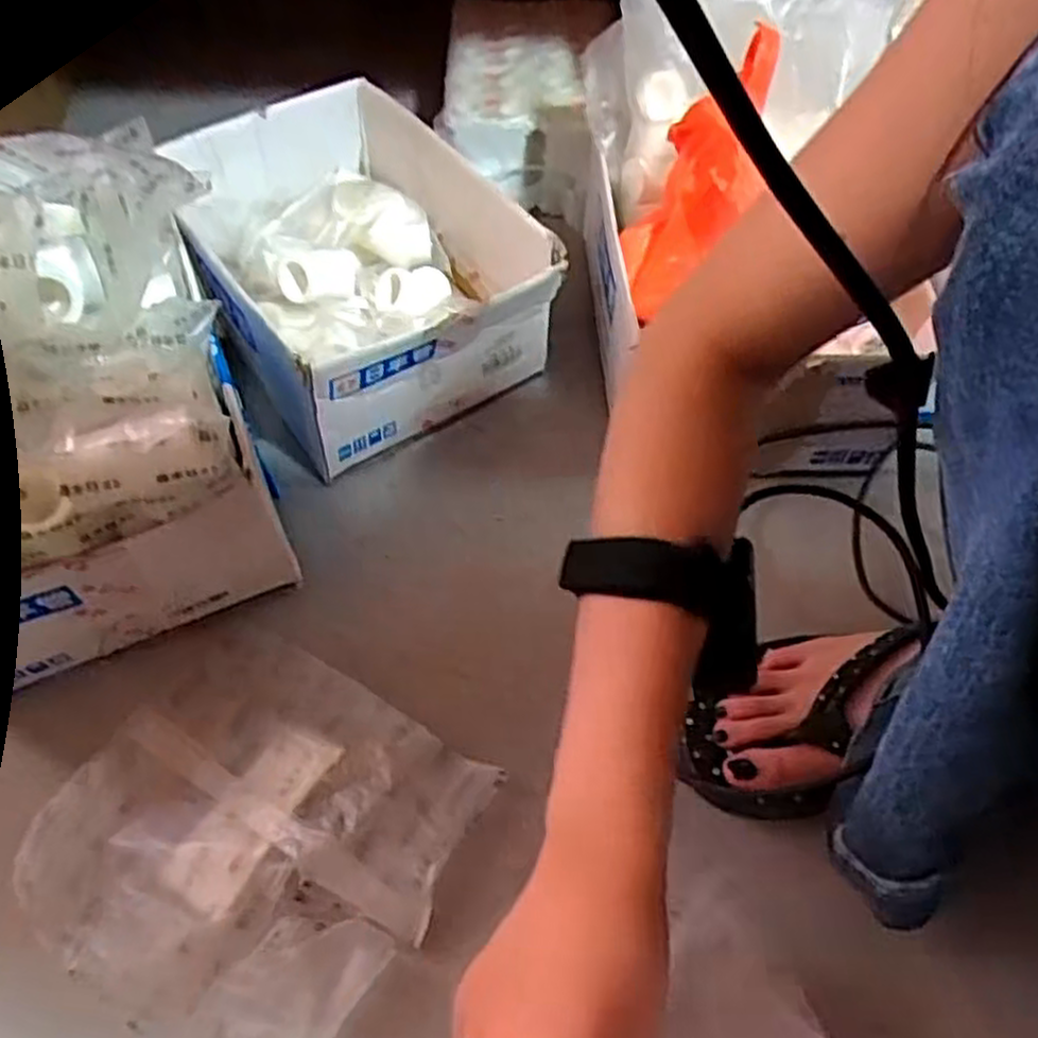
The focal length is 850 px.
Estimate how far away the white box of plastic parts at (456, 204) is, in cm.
65.7
